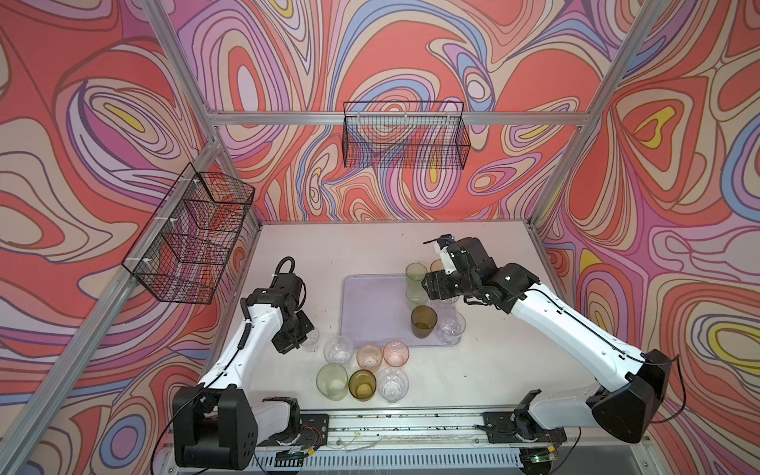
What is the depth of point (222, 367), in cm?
44.5
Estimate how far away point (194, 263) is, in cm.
76.5
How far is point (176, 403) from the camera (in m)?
0.397
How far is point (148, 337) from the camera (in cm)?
69.7
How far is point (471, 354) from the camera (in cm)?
88.6
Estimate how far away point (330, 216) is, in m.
1.253
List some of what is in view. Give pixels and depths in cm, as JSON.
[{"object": "clear cup", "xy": [442, 304], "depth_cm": 96.7}, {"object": "bright green cup", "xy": [417, 271], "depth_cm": 97.9}, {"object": "clear faceted cup back", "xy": [452, 327], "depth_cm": 92.2}, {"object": "lilac plastic tray", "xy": [374, 308], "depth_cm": 96.3}, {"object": "clear cup", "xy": [394, 383], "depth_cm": 82.4}, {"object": "peach cup", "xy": [369, 356], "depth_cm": 86.2}]
